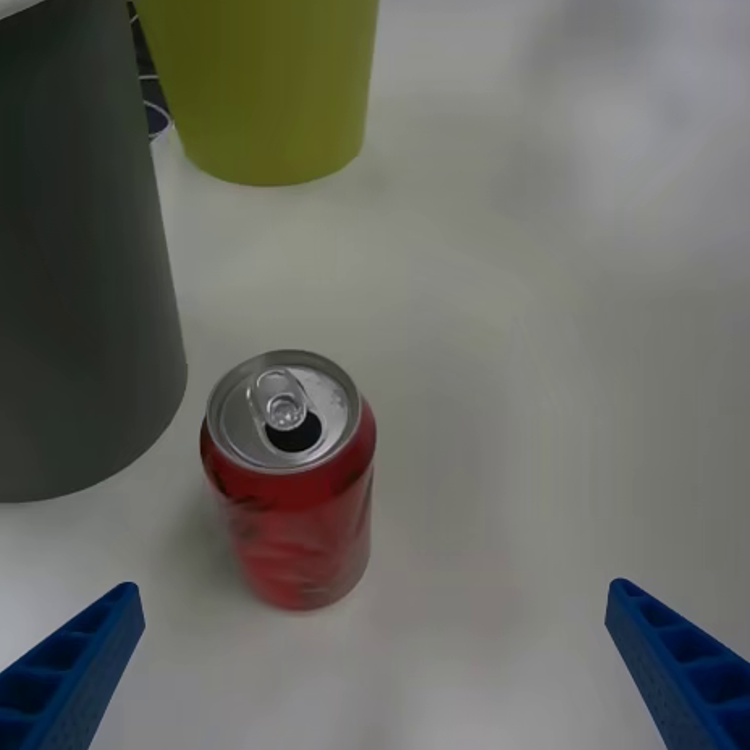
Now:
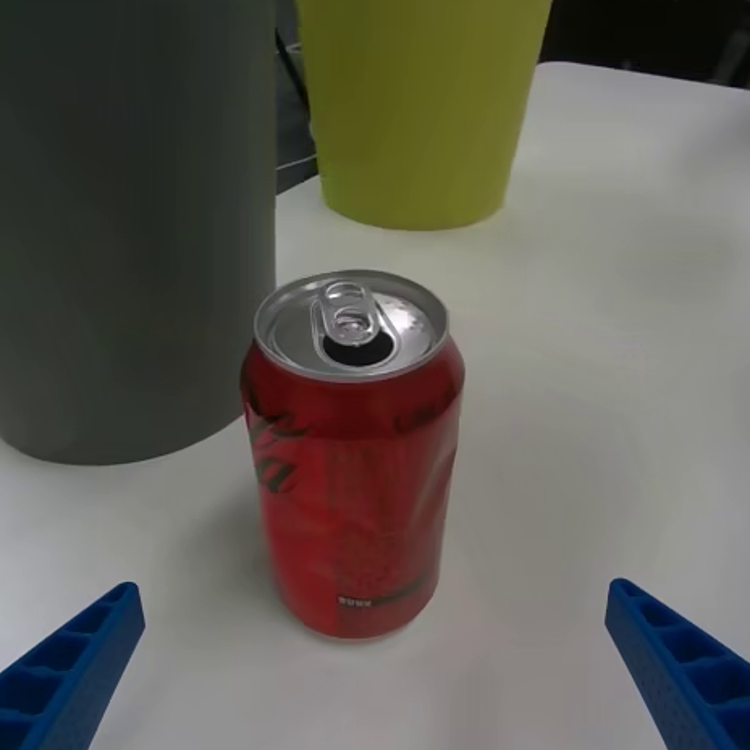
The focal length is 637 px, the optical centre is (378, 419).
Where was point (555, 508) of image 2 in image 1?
[447, 465]
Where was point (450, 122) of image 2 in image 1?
[305, 81]
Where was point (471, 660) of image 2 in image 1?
[400, 605]
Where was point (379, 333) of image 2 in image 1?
[307, 414]
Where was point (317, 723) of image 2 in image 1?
[296, 679]
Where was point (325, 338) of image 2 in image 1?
[266, 427]
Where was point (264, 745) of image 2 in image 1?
[260, 705]
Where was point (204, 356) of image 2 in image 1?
[129, 389]
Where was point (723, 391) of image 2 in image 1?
[569, 331]
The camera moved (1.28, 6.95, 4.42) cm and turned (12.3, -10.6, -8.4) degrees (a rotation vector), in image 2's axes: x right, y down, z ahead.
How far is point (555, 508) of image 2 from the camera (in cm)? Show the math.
Match in image 1: (447, 465)
Lens distortion: small
Corrected for the turn = (447, 465) rotated by (-12.3, 10.6, 8.4) degrees = (557, 631)
Shift in y = 631 - 508 = 123 px
Pixels from centre = 631 - 419 = 212 px
Depth = (focal length * move down - pixels from centre * move ahead) / shift = (637 * 6.95 - 212 * 4.42) / 123 = (4427.15 - 937.04) / 123 = 3490.11 / 123 = 28.4 cm
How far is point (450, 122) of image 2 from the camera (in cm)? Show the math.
Match in image 1: (305, 81)
Lens distortion: small
Corrected for the turn = (305, 81) rotated by (-12.3, 10.6, 8.4) degrees = (461, 242)
Shift in y = 242 - 122 = 120 px
Pixels from centre = 242 - 419 = -177 px
Depth = (focal length * move down - pixels from centre * move ahead) / shift = (637 * 6.95 - (-177) * 4.42) / 120 = (4427.15 - (-782.34)) / 120 = 5209.49 / 120 = 43.4 cm
